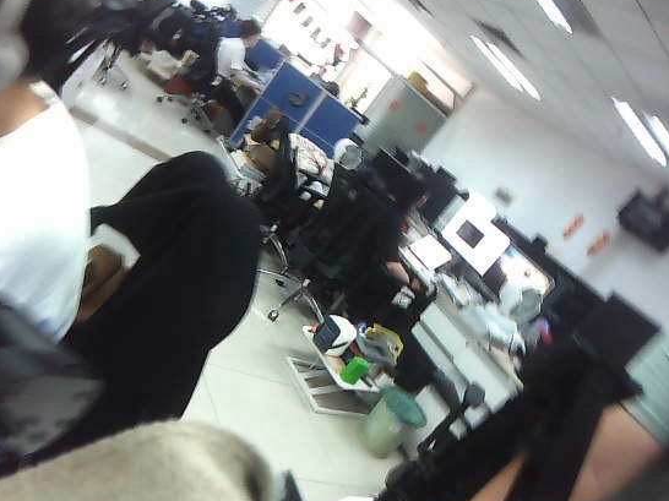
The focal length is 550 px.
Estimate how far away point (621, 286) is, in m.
6.39
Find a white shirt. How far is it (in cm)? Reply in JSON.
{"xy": [230, 54], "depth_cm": 609.1}
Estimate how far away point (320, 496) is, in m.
2.37
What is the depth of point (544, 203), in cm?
684.5
